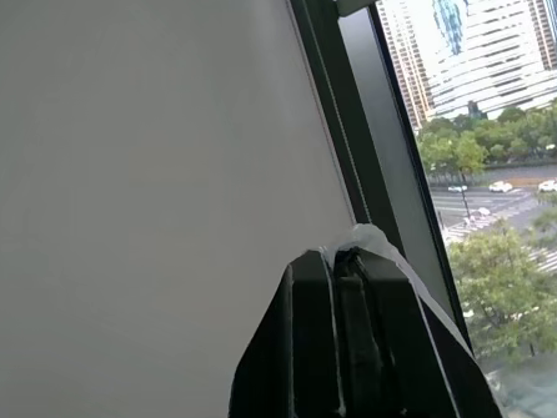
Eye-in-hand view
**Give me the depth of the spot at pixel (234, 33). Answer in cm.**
79.7 centimeters.

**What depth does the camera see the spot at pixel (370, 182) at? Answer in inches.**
30.4 inches.

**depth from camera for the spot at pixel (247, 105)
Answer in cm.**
80.6 centimeters.

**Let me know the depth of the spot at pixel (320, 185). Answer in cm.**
78.3 centimeters.

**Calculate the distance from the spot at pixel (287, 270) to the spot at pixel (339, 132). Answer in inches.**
27.8 inches.

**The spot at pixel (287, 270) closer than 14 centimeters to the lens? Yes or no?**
Yes.

